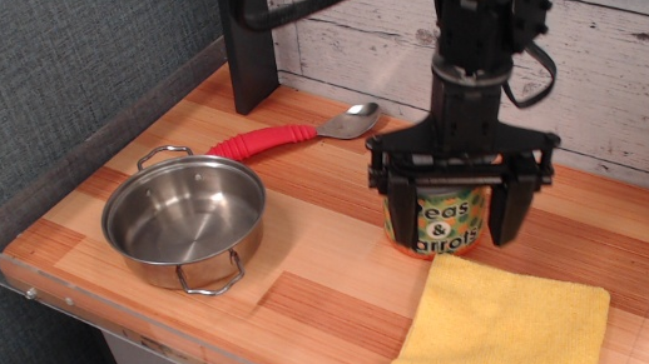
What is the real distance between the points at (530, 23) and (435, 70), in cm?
4.9
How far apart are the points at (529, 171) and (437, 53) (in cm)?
8.1
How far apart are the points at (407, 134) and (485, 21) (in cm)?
8.0
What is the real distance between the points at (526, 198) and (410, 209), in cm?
6.3
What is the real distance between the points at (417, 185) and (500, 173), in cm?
4.6
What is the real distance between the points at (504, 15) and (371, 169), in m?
0.109
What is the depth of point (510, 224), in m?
0.424
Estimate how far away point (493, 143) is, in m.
0.392
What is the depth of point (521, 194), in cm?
41.0
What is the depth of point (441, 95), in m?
0.380
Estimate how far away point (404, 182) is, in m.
0.399
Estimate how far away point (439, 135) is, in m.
0.391
